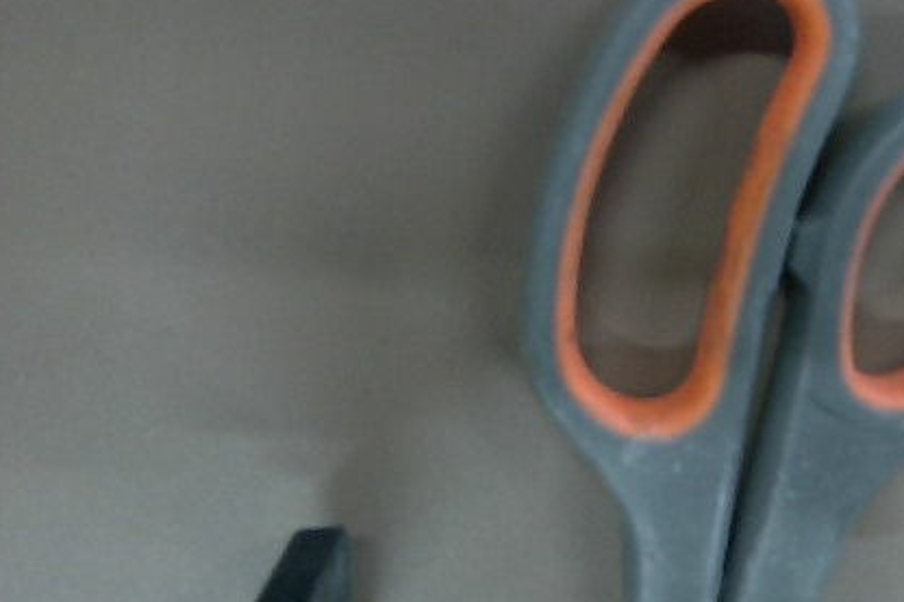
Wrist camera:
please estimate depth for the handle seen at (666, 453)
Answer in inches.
Approx. 5.4 inches
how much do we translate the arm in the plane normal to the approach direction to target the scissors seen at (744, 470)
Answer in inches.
Right: 0.5 inches; up: 0.7 inches
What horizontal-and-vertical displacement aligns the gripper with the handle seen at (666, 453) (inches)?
Right: 0.0 inches; up: 0.9 inches
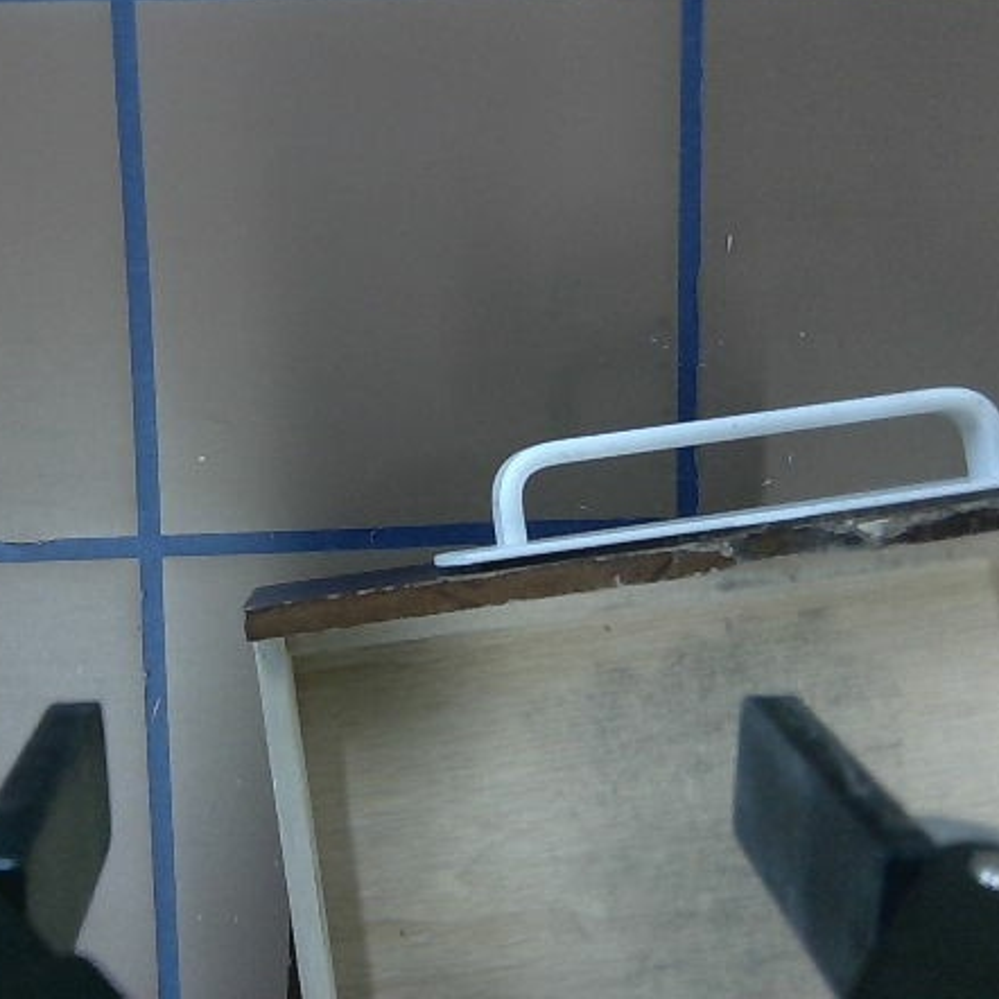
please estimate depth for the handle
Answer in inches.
Approx. 13.2 inches
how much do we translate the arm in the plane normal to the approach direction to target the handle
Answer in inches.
Right: 7.2 inches; up: 0.6 inches
